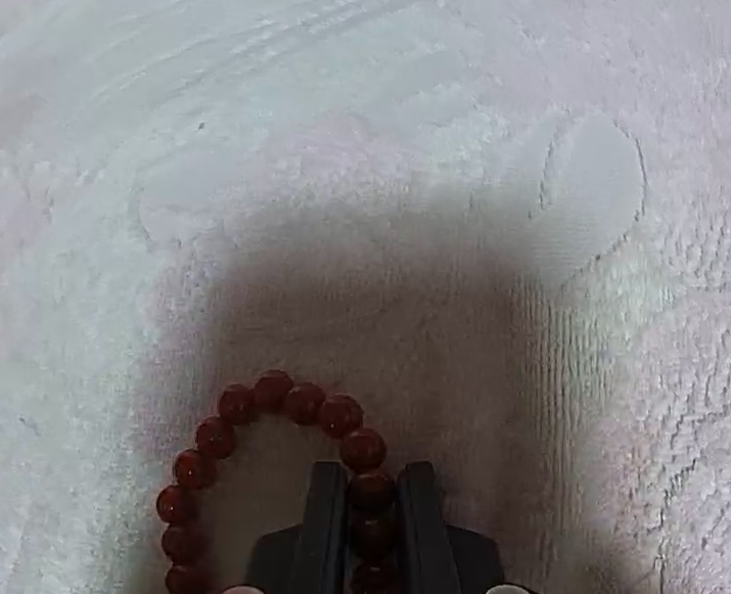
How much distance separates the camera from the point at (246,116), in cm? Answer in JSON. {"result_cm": 20.8}
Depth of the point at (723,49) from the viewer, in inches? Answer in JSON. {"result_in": 6.5}
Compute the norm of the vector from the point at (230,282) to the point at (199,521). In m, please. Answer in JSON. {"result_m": 0.066}
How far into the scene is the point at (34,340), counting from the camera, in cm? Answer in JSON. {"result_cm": 18.8}
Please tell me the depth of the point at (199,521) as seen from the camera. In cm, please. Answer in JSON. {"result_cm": 13.7}
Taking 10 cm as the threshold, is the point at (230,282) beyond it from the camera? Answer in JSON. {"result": true}
